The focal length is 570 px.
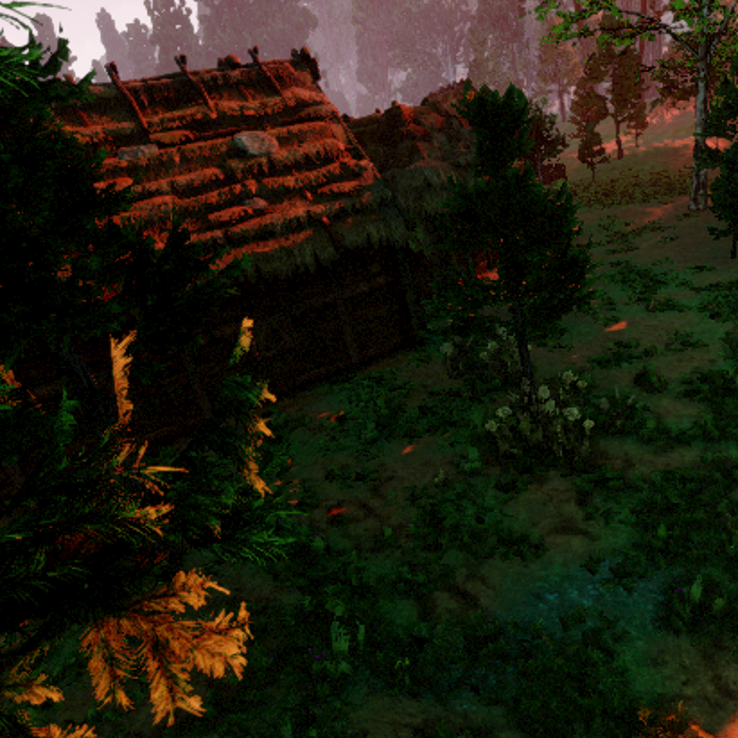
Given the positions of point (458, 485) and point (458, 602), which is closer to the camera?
point (458, 602)

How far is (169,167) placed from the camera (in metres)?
14.6

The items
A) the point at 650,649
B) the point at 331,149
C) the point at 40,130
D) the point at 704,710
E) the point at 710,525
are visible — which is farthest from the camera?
the point at 331,149

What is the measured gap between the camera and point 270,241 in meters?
14.1

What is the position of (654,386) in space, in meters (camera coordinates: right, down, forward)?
(6.10, 0.39, 11.62)

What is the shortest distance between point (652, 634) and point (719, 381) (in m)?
6.67

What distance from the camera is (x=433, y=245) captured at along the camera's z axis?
20.5 meters

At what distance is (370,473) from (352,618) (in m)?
4.27

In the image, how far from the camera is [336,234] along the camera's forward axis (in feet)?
47.2

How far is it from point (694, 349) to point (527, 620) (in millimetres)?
9172

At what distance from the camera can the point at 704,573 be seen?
6592 mm

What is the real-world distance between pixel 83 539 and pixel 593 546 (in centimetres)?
654

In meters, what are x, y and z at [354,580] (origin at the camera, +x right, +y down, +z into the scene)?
(-0.18, 2.95, 7.87)

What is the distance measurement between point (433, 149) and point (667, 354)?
11731 millimetres

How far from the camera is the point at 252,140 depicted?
1523 cm

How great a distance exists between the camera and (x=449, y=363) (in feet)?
46.9

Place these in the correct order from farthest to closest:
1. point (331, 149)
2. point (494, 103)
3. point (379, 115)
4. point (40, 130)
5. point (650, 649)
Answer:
point (379, 115) > point (331, 149) > point (494, 103) > point (40, 130) > point (650, 649)

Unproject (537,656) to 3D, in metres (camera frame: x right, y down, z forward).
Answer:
(1.92, 3.26, 6.14)

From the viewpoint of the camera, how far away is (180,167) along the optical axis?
48.3ft

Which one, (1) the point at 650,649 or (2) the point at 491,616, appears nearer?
(1) the point at 650,649

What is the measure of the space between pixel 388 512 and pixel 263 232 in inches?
304

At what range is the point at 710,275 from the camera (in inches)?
683

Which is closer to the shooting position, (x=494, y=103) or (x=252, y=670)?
(x=252, y=670)
